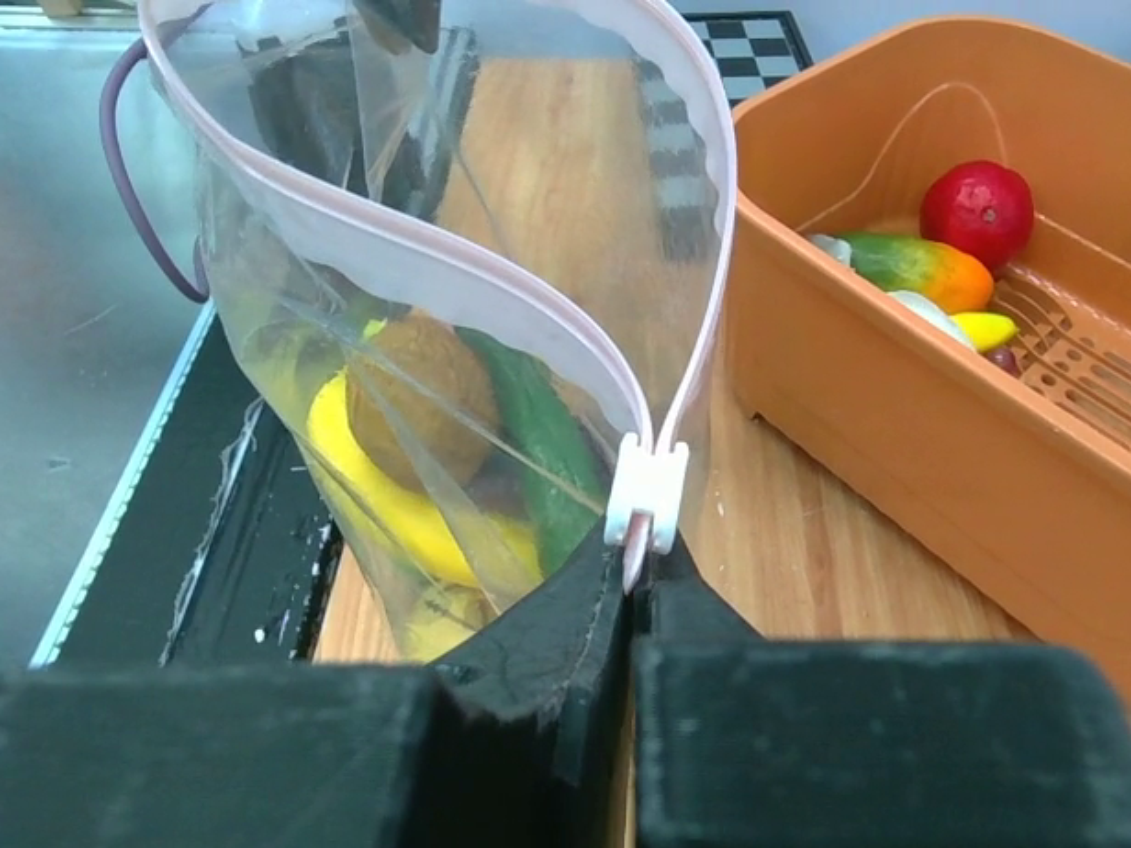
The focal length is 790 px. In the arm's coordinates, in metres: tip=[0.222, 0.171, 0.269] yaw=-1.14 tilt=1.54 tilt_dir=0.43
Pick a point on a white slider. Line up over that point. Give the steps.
White slider: pixel (647, 494)
Going straight down, the gripper lands at: (640, 531)
Error right in the picture ≈ 0.000 m
Error up in the picture ≈ -0.009 m (measured parallel to the ground, though from here the point appears above the landing spot)
Picture right, in the arm's axes = (cos(yaw), sin(yaw)) = (cos(-1.14), sin(-1.14)) = (0.418, -0.909)
Picture up, in the arm's axes = (-sin(yaw), cos(yaw)) = (0.909, 0.418)
Move = error right * picture right + error up * picture up = 0.000 * (0.418, -0.909) + (-0.009) * (0.909, 0.418) = (-0.008, -0.004) m
New position = tip + move = (0.222, 0.171) + (-0.008, -0.004) = (0.214, 0.167) m
Distance to move = sqrt((-0.008)^2 + (-0.004)^2) = 0.009 m
Lined up already (within 0.02 m)? 0.009 < 0.02, so yes
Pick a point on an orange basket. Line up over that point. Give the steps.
Orange basket: pixel (1001, 496)
Going straight down, the gripper lands at: (640, 531)
Error right in the picture ≈ 0.161 m
Error up in the picture ≈ 0.114 m
Picture right, in the arm's axes = (cos(yaw), sin(yaw)) = (cos(-1.14), sin(-1.14)) = (0.418, -0.909)
Picture up, in the arm's axes = (-sin(yaw), cos(yaw)) = (0.909, 0.418)
Move = error right * picture right + error up * picture up = 0.161 * (0.418, -0.909) + 0.114 * (0.909, 0.418) = (0.171, -0.099) m
New position = tip + move = (0.222, 0.171) + (0.171, -0.099) = (0.393, 0.072) m
Distance to move = sqrt(0.171^2 + (-0.099)^2) = 0.198 m
Lined up already (within 0.02 m)? 0.198 >= 0.02, so no
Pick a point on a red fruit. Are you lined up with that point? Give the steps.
Red fruit: pixel (977, 210)
Going straight down, the gripper lands at: (640, 531)
Error right in the picture ≈ 0.211 m
Error up in the picture ≈ 0.341 m
Picture right, in the arm's axes = (cos(yaw), sin(yaw)) = (cos(-1.14), sin(-1.14)) = (0.418, -0.909)
Picture up, in the arm's axes = (-sin(yaw), cos(yaw)) = (0.909, 0.418)
Move = error right * picture right + error up * picture up = 0.211 * (0.418, -0.909) + 0.341 * (0.909, 0.418) = (0.398, -0.049) m
New position = tip + move = (0.222, 0.171) + (0.398, -0.049) = (0.620, 0.122) m
Distance to move = sqrt(0.398^2 + (-0.049)^2) = 0.401 m
Lined up (within 0.02 m)? 0.401 >= 0.02, so no
